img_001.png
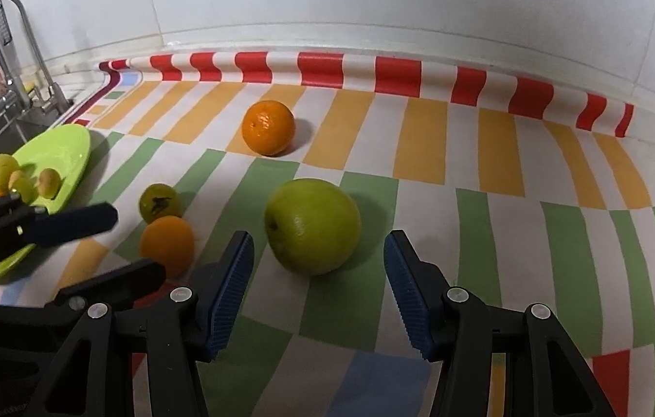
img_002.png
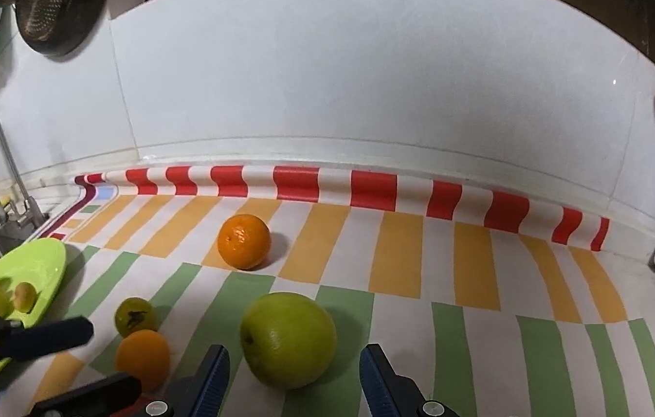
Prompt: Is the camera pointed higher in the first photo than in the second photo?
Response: no

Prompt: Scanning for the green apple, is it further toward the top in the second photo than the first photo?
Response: no

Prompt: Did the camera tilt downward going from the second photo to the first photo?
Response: yes

